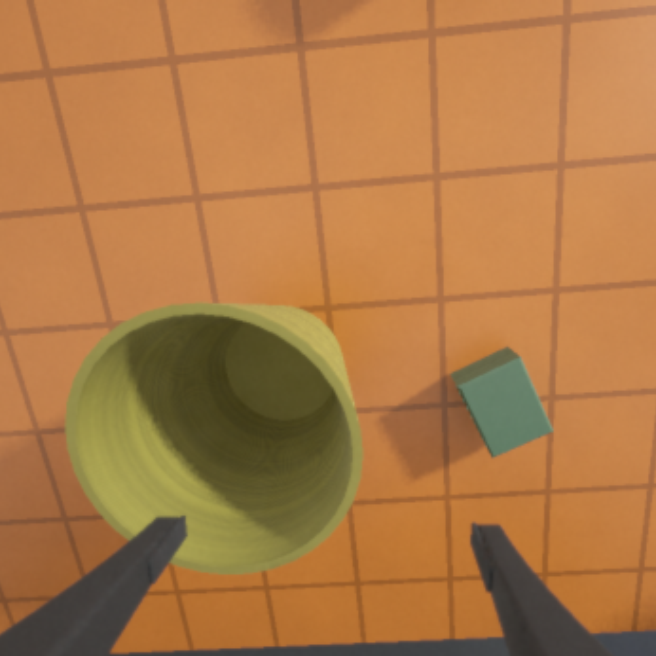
Operator: Report fingertip-to-cup range. Report lengths in millimetres. Digits only.
Robot: 107
Operator: distance from fingertips to pixel (114, 486), in millimetres? Digits only.
Robot: 81
Operator: fingertips to the block, forward component along the tool axis only, in millimetres? Digits only.
Robot: 95
Operator: What's the horizontal offset of the block from the tool tip in this view, in millimetres? Digits only. Count right as positive.
Robot: 68
